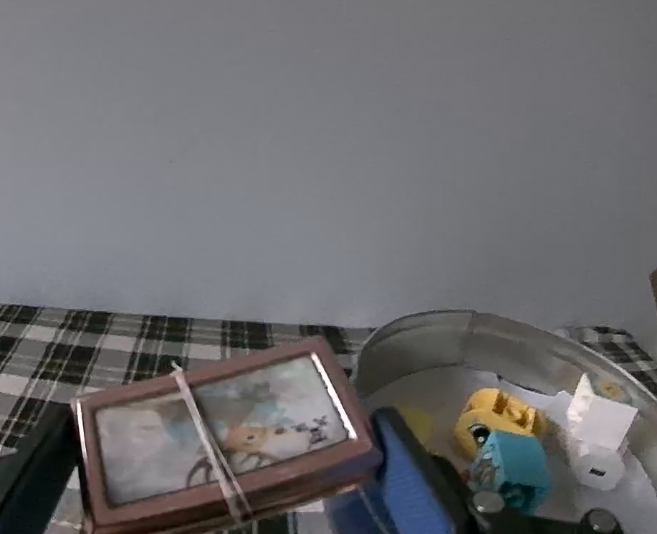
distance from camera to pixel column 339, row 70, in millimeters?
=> ~323 mm
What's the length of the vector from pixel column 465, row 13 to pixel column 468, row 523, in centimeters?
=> ~37.7 cm
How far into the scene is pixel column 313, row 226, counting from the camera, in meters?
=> ~0.369 m
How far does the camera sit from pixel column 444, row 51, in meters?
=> ~0.334 m
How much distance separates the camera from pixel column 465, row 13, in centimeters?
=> ~32.3 cm
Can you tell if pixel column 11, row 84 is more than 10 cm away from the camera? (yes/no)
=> yes
